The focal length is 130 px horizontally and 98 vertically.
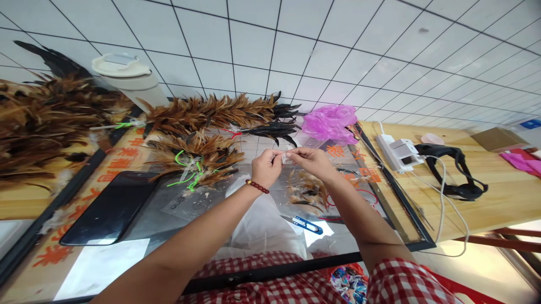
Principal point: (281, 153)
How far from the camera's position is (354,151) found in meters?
0.521

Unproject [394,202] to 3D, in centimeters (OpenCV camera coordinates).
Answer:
(33.9, 19.6, 40.0)

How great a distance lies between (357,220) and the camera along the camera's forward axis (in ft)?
0.868

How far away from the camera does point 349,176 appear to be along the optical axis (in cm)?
41.4

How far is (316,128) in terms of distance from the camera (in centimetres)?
45.3

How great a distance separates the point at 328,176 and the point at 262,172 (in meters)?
0.131

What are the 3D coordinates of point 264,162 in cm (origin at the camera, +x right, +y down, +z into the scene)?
(-3.7, 2.6, 27.7)

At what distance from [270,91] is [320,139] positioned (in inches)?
10.78

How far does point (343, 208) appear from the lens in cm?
28.0

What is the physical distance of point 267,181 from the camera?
0.927 feet

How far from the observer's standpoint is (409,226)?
1.193ft

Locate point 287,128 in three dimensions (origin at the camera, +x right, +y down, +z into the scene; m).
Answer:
(0.017, -0.102, 0.418)

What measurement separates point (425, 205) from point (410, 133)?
1.625 ft

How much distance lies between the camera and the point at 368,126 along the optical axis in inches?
25.97

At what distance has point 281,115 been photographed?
0.478 m
